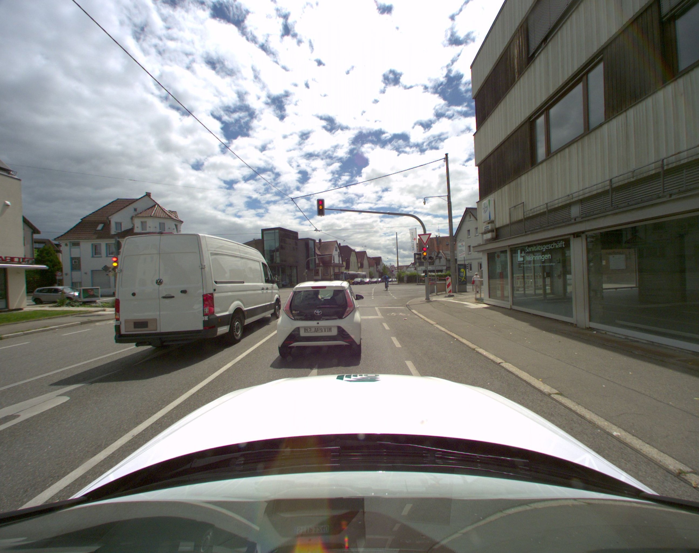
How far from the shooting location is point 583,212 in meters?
6.29

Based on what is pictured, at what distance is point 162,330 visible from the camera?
5192 millimetres

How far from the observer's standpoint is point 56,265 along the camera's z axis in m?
39.2

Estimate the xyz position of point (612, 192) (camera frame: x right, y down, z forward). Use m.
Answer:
(5.46, -1.71, 5.53)

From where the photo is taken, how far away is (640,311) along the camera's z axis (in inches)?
285

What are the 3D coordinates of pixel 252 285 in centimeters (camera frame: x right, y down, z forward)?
(-295, 30, 754)

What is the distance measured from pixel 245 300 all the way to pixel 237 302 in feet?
1.70

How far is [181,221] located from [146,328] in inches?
1609

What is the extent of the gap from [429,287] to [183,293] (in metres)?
16.9

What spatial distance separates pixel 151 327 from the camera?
516 cm

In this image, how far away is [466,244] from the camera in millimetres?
46794

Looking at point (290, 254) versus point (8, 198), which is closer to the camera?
point (8, 198)

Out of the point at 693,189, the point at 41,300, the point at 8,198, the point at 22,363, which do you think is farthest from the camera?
the point at 41,300

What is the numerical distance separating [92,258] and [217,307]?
42.1 metres

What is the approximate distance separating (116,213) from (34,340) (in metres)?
35.7

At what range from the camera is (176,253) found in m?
5.30

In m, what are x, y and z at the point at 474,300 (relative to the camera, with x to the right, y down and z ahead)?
(5.98, 1.27, 13.00)

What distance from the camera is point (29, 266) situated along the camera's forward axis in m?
15.0

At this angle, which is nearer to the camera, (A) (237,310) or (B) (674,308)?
(A) (237,310)

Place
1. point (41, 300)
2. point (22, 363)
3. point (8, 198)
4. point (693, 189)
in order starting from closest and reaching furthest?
1. point (693, 189)
2. point (22, 363)
3. point (8, 198)
4. point (41, 300)

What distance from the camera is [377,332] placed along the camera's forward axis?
7.17 meters

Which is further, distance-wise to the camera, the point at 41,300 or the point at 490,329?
the point at 41,300

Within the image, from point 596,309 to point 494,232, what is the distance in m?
3.97
